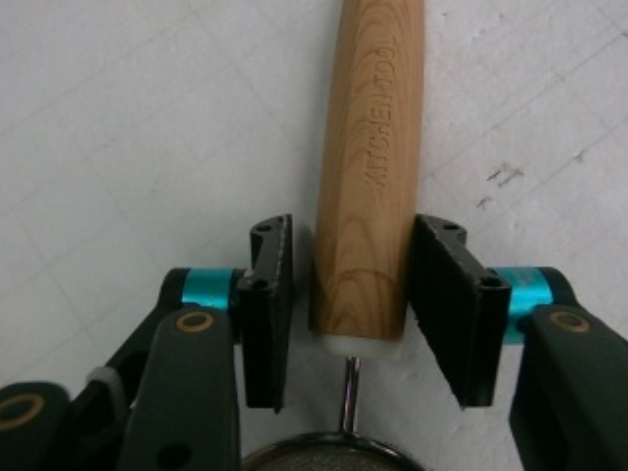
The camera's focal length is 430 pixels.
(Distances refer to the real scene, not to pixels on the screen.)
### Next, the distance between the point at (216,73) and the point at (460,326).
roughly 9.4 cm

### How far is the point at (173,387) from me, looking through this camera?
roughly 5.4 cm

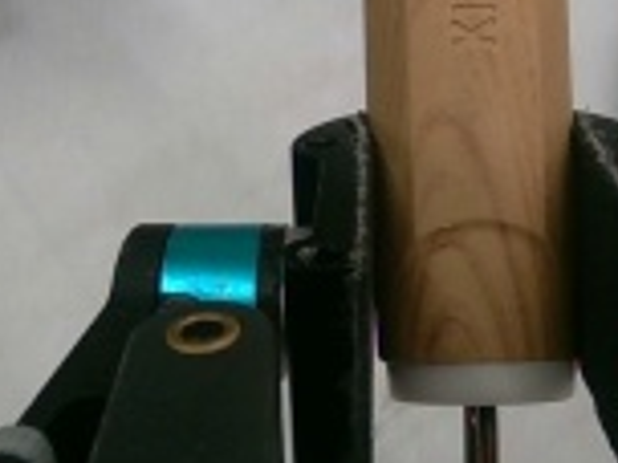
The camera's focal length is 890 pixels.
### Next, the distance between the point at (510,363) and the point at (201,375).
roughly 3.8 cm

### How far is the point at (42,115) from me, looking through this camera?
roughly 27.7 cm

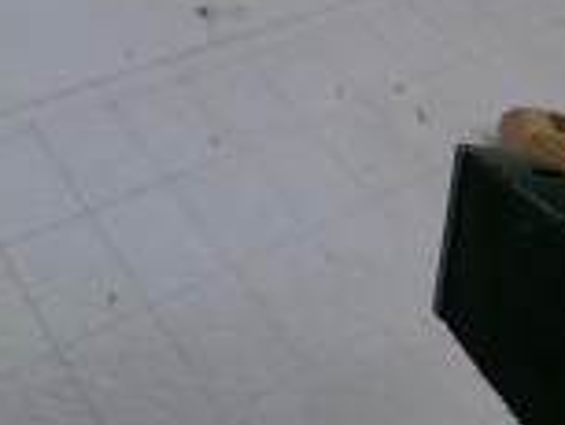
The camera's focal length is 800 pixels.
### Next, the distance between the point at (289,286) and the point at (489,201).
roughly 6.7 cm

### How far is the point at (16,208) from me, looking through this camera?
roughly 15.4 cm

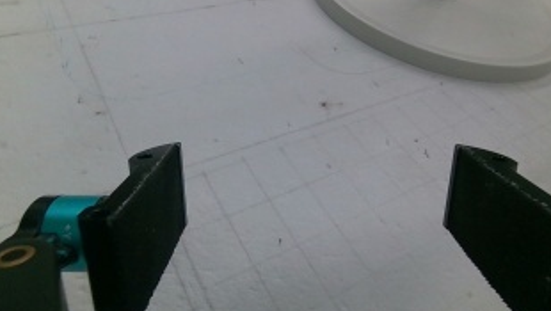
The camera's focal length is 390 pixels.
### Next, the distance between the point at (201,281) and the point at (96,77).
roughly 12.8 cm

### How far is the point at (516,276) from me, looking through this camera?
roughly 7.7 cm

